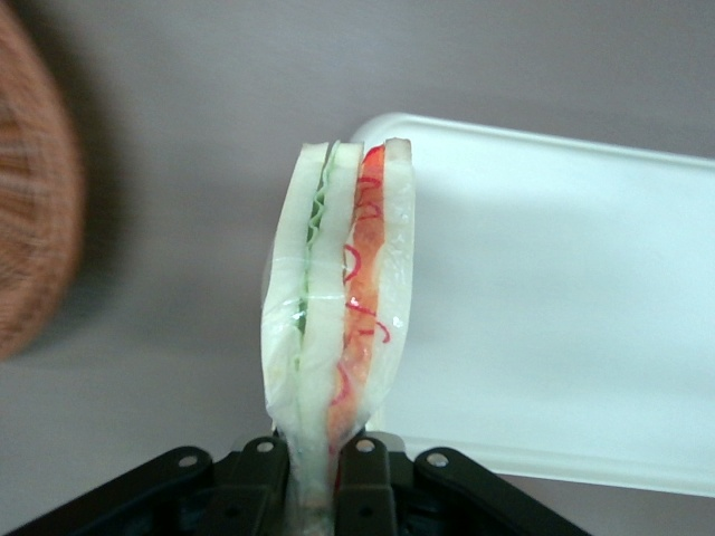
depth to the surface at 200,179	11.4 inches
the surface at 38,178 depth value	10.9 inches
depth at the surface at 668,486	14.7 inches
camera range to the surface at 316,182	6.1 inches
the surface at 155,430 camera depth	14.1 inches
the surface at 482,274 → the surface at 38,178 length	11.9 inches
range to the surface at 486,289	12.3 inches
